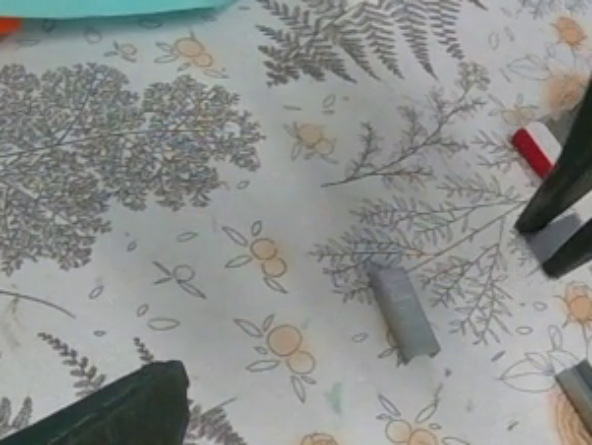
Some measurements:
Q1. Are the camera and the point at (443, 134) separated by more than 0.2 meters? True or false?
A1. True

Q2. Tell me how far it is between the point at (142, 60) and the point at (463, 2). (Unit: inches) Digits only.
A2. 6.8

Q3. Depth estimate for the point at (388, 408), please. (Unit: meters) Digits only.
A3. 0.295

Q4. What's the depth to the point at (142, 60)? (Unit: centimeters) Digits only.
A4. 34.8

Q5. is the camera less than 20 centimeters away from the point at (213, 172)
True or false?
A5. False

